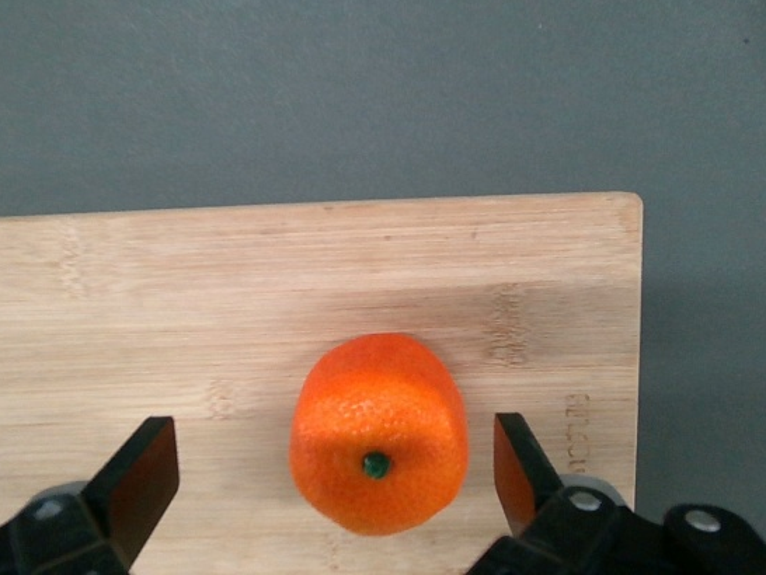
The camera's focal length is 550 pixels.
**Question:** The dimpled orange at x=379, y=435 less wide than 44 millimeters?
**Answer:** no

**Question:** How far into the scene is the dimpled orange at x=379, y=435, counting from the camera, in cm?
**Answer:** 18.0 centimeters

